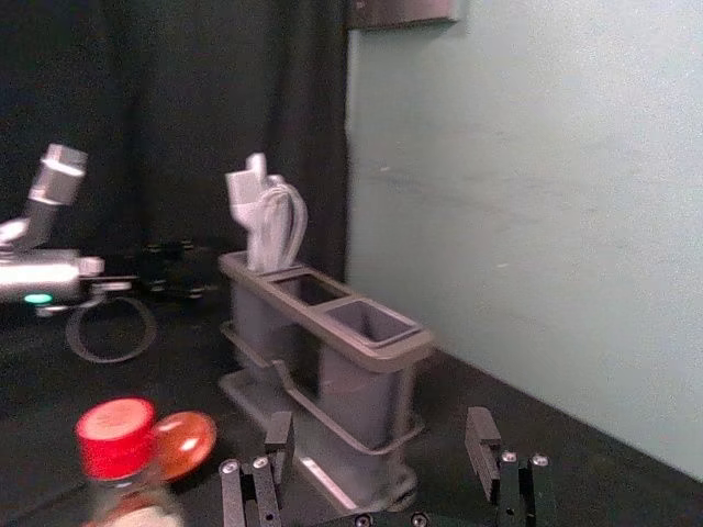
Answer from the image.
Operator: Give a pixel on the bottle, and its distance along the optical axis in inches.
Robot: x=122, y=462, 7.4 inches
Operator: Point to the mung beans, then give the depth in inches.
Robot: I'd need a view that shows the mung beans, and this one doesn't.
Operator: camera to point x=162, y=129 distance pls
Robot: The depth is 34.2 inches.
